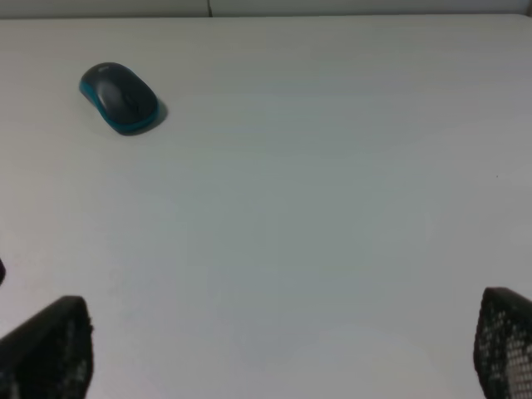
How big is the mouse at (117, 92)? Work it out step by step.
Real span ≈ 7.7 cm
Edge pixels: (95, 66), (145, 126)
Apparent span = √((145 - 95)² + (126 - 66)²) = 78 px
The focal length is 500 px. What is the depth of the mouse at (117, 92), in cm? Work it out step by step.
Distance from the camera = focal length × real span / apparent span = 500 × 7.7 / 78 = 49.4 cm
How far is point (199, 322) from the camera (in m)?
0.398
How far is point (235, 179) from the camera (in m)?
0.493
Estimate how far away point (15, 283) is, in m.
0.419
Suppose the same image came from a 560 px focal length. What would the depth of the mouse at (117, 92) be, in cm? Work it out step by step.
Distance from the camera = focal length × real span / apparent span = 560 × 7.7 / 78 = 55.3 cm
